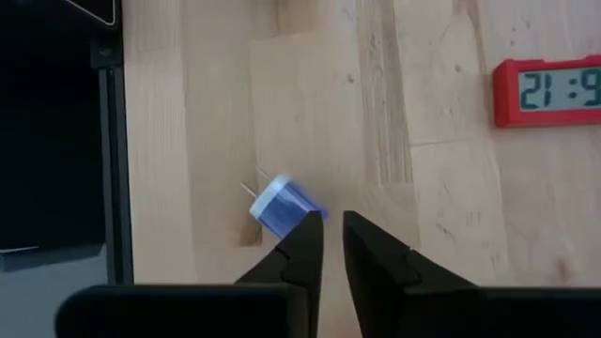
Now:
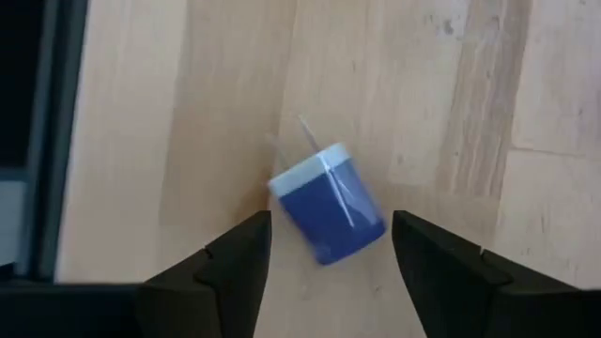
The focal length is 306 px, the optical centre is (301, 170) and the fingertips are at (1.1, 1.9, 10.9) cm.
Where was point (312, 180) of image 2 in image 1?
[270, 202]
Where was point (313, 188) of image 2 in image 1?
[272, 206]
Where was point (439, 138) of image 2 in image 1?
[361, 150]
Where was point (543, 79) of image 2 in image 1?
[419, 96]
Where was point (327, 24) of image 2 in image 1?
[272, 97]
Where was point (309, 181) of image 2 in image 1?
[269, 203]
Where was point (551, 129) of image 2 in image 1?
[434, 127]
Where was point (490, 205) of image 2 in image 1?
[408, 187]
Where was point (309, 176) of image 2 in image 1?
[268, 200]
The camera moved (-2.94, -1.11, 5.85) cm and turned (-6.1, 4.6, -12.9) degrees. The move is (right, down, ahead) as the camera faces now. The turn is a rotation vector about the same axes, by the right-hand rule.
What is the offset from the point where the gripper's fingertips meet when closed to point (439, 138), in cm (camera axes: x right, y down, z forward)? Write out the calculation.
In image 1: (361, 150)
Lens distortion: small
With the camera's turn undone = (361, 150) rotated by (6.1, -4.6, 12.9) degrees = (343, 129)
Shift in x = 343 - 439 = -96 px
Pixels from centre = 343 - 301 = 42 px
Depth = (focal length * move right - pixels from centre * move ahead) / shift = (306 * (-2.94) - 42 * 5.85) / (-96) = (-899.64 - 245.7) / (-96) = -1145.34 / (-96) = 11.9 cm
Right of the camera = (x - centre x) * depth / focal length = (439 - 301) * 11.9 / 306 = 5.4 cm
Down from the camera = (y - centre y) * depth / focal length = (138 - 170) * 11.9 / 306 = -1.2 cm
From the fingertips = (right, down, depth) - fingertips = (5.4, -1.2, 11.9) - (1.1, 1.9, 10.9) = (4.3, -3.1, 1.0) cm
Would closing now pinch that exact spot? no
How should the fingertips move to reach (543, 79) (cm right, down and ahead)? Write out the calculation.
In image 1: (419, 96)
Lens distortion: small
With the camera's turn undone = (419, 96) rotated by (6.1, -4.6, 12.9) degrees = (411, 89)
Shift in x = 411 - 543 = -132 px
Pixels from centre = 411 - 301 = 110 px
Depth = (focal length * move right - pixels from centre * move ahead) / shift = (306 * (-2.94) - 110 * 5.85) / (-132) = (-899.64 - 643.5) / (-132) = -1543.14 / (-132) = 11.7 cm
Right of the camera = (x - centre x) * depth / focal length = (543 - 301) * 11.7 / 306 = 9.3 cm
Down from the camera = (y - centre y) * depth / focal length = (79 - 170) * 11.7 / 306 = -3.5 cm
From the fingertips = (right, down, depth) - fingertips = (9.3, -3.5, 11.7) - (1.1, 1.9, 10.9) = (8.2, -5.4, 0.8) cm
Would closing now pinch that exact spot? no
